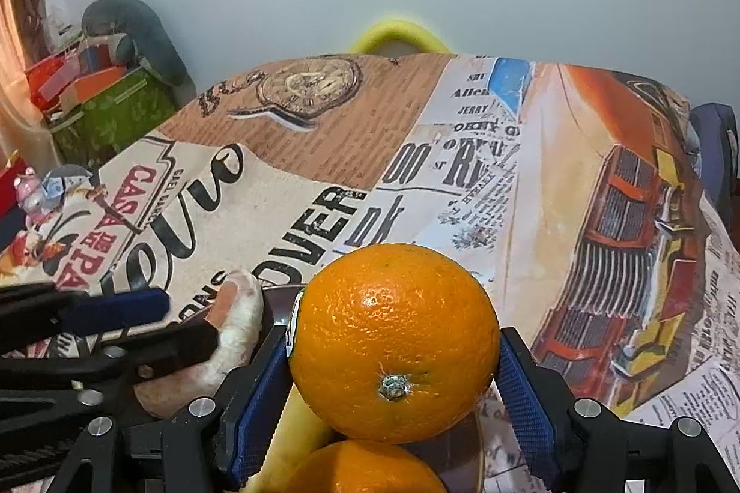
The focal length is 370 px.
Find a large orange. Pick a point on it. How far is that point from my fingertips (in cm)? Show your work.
Where the fingertips would meet: pixel (394, 346), depth ≈ 12.9 cm
Large orange: pixel (394, 353), depth ≈ 8.7 cm
Ahead = object depth − fingertip depth = 8.7 − 12.9 = -4.2 cm
Right of the fingertips ≈ 0.0 cm
Down from the fingertips ≈ -1.0 cm
Distance = √(ahead² + right² + down²) = √((-4.2)² + 0.0² + (-1.0)²) = 4.3 cm
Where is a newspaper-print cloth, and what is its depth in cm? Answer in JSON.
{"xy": [554, 180], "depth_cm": 26.6}
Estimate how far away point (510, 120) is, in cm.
32.6
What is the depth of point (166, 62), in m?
1.14
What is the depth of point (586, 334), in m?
0.19
